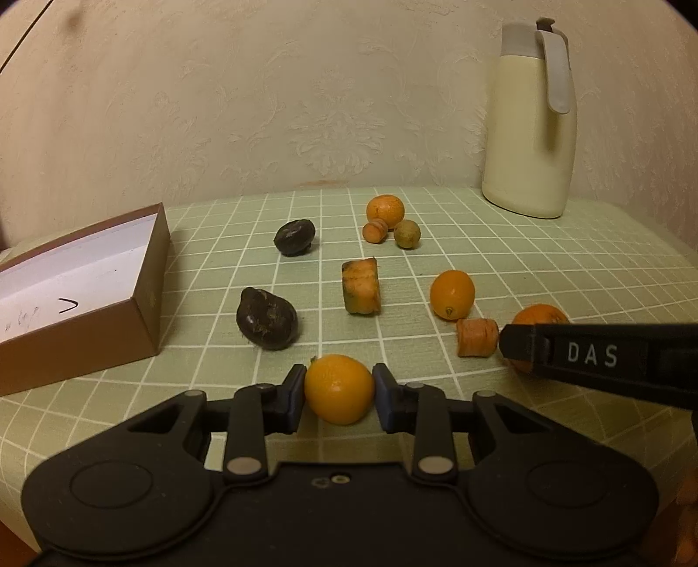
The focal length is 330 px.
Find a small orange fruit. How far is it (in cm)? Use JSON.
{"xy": [339, 388], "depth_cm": 12.9}
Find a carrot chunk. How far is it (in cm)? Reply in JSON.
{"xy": [361, 285], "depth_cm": 20.0}
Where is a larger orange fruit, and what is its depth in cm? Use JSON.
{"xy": [539, 315], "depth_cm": 15.4}
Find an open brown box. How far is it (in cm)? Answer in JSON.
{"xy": [109, 288], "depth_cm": 25.6}
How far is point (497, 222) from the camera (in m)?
0.347
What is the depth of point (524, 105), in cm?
29.4
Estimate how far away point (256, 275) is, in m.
0.265
